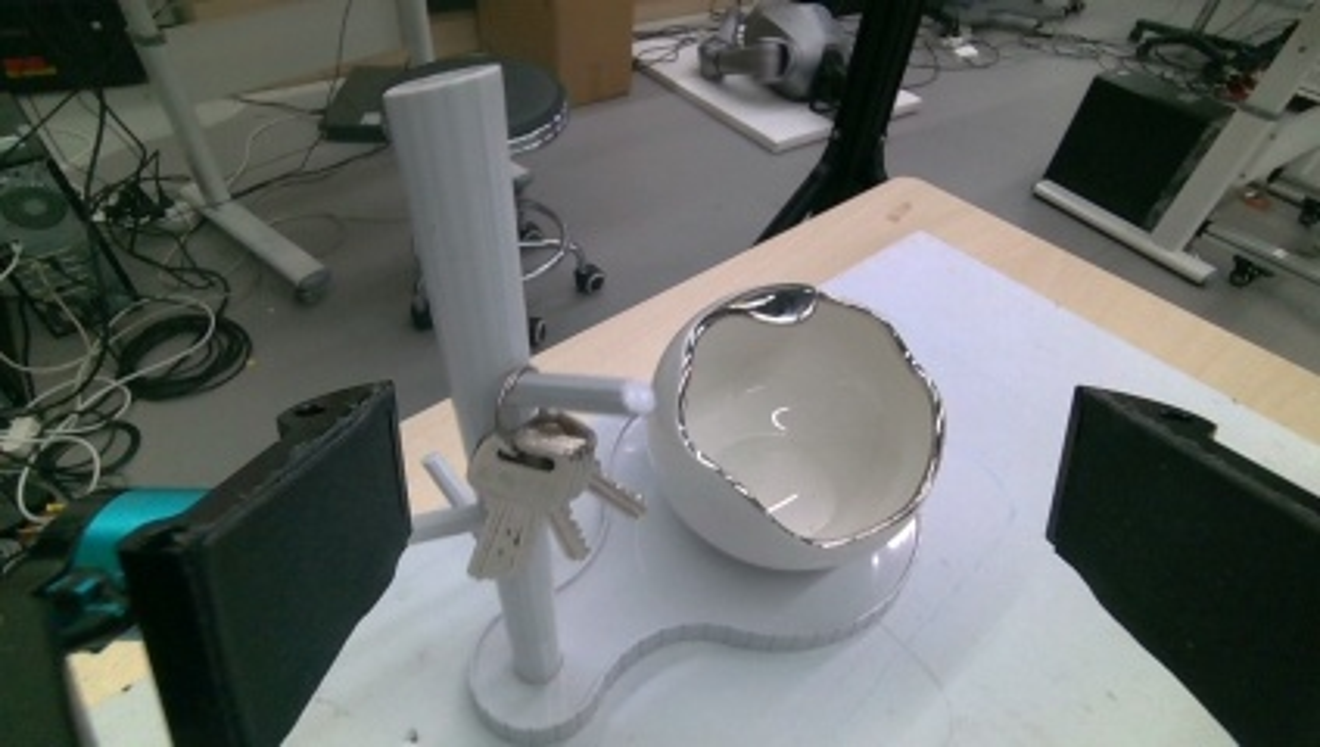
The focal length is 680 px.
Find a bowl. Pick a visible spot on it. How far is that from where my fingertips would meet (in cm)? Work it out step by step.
Where the fingertips would meet: pixel (717, 418), depth ~ 11.4 cm
Bowl: pixel (795, 427), depth ~ 35.6 cm
Ahead = object depth - fingertip depth = 35.6 - 11.4 = 24.2 cm
Right of the fingertips ~ 6.1 cm
Down from the fingertips ~ 2.1 cm
Distance = sqrt(ahead**2 + right**2 + down**2) = sqrt(24.2**2 + 6.1**2 + 2.1**2) = 25.0 cm
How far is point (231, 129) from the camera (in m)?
1.90
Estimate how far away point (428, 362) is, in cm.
131.6
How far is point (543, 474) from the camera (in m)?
0.16
